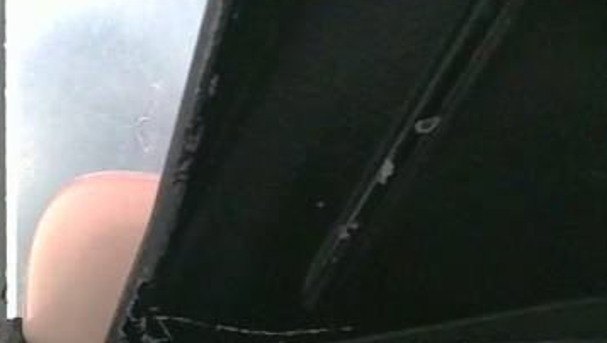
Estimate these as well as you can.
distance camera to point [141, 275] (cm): 9.9
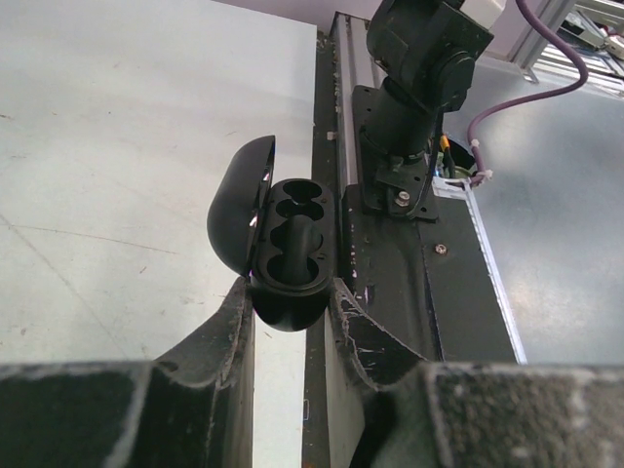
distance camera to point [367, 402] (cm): 6.2
